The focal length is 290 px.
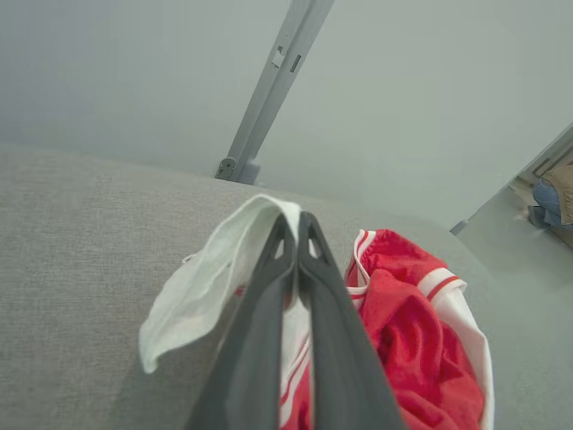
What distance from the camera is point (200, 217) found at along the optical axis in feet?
0.93

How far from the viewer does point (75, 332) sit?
172 mm

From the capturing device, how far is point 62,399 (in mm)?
149

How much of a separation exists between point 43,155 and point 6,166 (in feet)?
0.10

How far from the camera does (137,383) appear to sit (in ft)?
0.56

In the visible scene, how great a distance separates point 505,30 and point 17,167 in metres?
0.75

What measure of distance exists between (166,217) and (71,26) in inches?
12.32

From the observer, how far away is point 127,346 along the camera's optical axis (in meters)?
0.18

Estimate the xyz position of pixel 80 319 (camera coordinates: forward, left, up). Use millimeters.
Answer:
(178, 127, -64)

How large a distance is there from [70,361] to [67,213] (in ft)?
0.38

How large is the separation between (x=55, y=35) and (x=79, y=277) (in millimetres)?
361

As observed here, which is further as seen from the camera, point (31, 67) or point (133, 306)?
point (31, 67)

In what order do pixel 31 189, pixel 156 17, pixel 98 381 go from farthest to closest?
pixel 156 17 → pixel 31 189 → pixel 98 381

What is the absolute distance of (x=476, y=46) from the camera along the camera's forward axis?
0.52 m

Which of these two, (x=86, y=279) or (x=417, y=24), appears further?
(x=417, y=24)

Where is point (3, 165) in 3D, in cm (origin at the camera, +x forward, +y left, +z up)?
(22.5, 22.9, 4.0)

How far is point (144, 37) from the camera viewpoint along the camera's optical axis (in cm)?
38.9

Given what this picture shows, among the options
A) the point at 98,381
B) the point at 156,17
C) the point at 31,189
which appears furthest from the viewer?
the point at 156,17

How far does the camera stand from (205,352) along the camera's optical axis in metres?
0.20

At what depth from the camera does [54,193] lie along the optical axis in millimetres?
229

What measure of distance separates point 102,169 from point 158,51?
9.28 inches

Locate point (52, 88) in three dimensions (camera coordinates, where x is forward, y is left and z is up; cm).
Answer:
(40.7, 34.1, 18.5)

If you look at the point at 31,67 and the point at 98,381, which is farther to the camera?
the point at 31,67
